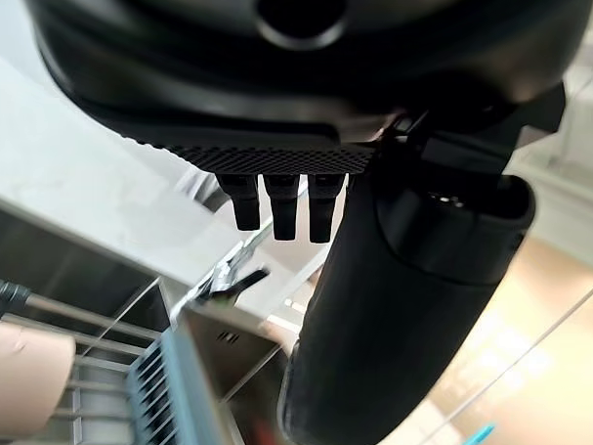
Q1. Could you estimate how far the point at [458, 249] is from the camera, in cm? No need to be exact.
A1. About 6 cm

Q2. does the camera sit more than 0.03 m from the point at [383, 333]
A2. Yes

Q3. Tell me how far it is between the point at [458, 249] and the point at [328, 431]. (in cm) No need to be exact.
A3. About 7 cm

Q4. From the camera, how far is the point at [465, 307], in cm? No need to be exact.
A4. About 6 cm

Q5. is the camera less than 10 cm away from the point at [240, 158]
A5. Yes

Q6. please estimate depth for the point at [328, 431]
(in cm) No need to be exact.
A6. About 9 cm

